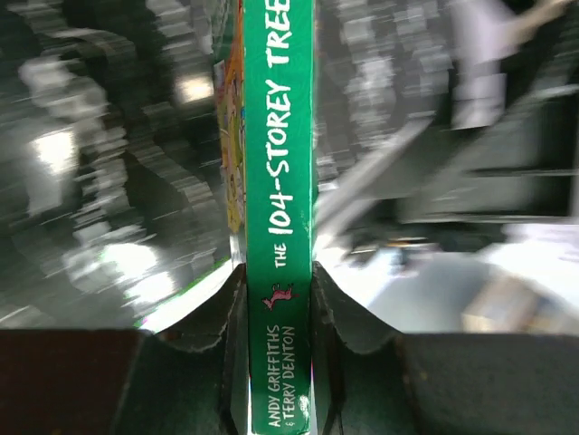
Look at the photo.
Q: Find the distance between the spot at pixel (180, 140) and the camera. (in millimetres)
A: 287 mm.
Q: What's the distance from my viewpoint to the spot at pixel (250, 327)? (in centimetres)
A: 8.6 cm.
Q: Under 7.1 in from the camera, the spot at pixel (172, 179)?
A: No.
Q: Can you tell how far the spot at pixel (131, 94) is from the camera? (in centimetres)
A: 25.9 cm.
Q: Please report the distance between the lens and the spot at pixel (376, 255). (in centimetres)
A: 46.4 cm.
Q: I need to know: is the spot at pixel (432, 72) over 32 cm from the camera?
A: Yes.
